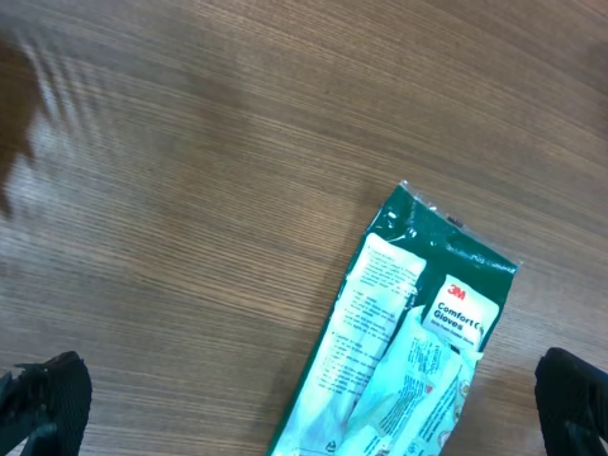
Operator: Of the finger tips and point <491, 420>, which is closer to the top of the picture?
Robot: the finger tips
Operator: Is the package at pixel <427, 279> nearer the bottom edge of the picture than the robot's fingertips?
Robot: no
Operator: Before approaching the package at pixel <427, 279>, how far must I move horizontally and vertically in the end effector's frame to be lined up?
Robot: right: 3.2 inches, then down: 3.9 inches
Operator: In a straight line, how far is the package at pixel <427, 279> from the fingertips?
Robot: 9.2 inches
